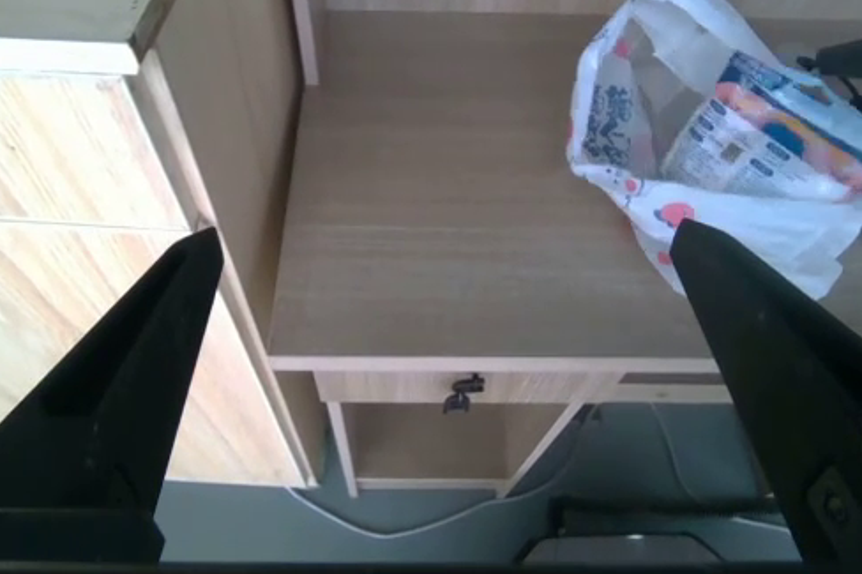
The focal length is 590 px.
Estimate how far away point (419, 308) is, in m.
0.506
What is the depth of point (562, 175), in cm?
59.5
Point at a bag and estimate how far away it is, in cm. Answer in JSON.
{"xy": [718, 142], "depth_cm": 49.1}
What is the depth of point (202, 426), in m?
0.774
